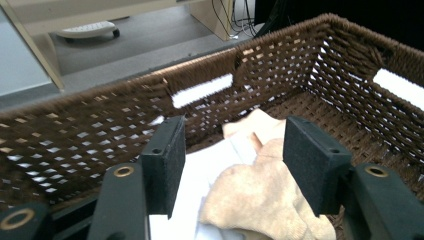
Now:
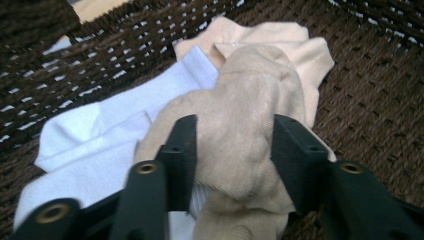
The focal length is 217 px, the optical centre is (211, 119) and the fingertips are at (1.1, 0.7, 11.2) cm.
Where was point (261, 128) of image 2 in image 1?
[290, 199]
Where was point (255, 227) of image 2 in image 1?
out of view
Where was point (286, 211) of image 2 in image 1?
out of view
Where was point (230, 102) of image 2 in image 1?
[267, 178]
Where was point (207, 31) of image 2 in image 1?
[247, 118]
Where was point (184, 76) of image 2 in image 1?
[230, 151]
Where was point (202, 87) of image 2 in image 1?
[244, 162]
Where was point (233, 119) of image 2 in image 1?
[270, 191]
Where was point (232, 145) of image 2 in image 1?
[271, 208]
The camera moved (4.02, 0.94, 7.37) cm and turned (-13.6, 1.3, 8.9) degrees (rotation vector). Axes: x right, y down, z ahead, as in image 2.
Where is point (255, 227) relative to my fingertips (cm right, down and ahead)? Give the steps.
Match in image 1: out of view, so can't triangulate
Depth ≈ 11.8 cm
Right of the camera = (x − centre x) × depth / focal length = (255 − 211) × 11.8 / 217 = 2.4 cm
Down from the camera = (y − centre y) × depth / focal length = (227 − 119) × 11.8 / 217 = 5.9 cm
From the fingertips = (right, down, depth) − fingertips = (2.4, 5.9, 11.8) − (1.1, 0.7, 11.2) = (1.3, 5.2, 0.6) cm
Would closing now pinch that exact spot? no
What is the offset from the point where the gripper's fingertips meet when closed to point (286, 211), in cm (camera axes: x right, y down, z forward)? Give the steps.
Match in image 1: out of view, so can't triangulate
Depth ≈ 11.2 cm
Right of the camera = (x − centre x) × depth / focal length = (286 − 211) × 11.2 / 217 = 3.9 cm
Down from the camera = (y − centre y) × depth / focal length = (211 − 119) × 11.2 / 217 = 4.7 cm
From the fingertips = (right, down, depth) − fingertips = (3.9, 4.7, 11.2) − (1.1, 0.7, 11.2) = (2.8, 4.0, 0.0) cm
Would closing now pinch that exact spot? no
